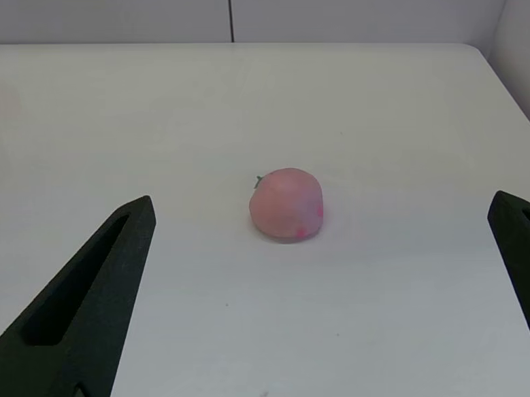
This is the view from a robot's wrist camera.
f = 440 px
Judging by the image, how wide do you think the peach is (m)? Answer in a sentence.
The peach is approximately 0.061 m in width.
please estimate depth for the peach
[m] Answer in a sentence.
The distance from the camera to the peach is 0.340 m.
